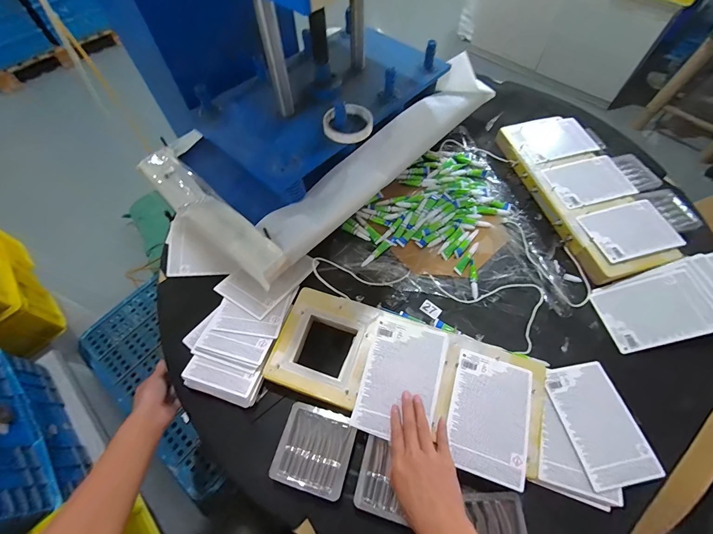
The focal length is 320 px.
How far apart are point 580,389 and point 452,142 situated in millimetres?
595

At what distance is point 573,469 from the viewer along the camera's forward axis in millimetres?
471

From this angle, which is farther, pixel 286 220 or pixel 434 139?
pixel 434 139

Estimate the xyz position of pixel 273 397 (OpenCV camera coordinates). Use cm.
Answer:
(-13.7, 21.5, 53.7)

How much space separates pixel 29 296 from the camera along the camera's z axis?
0.726 m

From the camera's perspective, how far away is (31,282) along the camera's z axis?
0.794 meters

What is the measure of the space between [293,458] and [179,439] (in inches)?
19.49

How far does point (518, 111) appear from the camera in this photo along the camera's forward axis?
0.860 m

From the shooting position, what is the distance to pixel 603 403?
1.688 feet

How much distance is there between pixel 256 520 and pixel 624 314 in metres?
1.038

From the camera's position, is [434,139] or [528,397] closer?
[528,397]

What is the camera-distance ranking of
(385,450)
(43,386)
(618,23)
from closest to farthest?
(385,450) → (43,386) → (618,23)

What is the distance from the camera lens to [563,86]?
2130 mm

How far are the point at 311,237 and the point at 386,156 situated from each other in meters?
0.222

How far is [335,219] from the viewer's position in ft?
1.987

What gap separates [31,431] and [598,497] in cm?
92.9

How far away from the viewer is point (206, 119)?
62.5 cm

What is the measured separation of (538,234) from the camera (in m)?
0.683

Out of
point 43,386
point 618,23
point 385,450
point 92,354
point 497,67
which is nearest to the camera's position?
point 385,450

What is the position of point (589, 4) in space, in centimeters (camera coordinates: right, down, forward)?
(127.5, -143.8, 178.0)

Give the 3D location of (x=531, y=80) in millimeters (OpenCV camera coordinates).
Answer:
(1188, -1263, 2198)

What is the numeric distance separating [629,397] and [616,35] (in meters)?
2.159

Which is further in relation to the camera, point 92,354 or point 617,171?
point 92,354
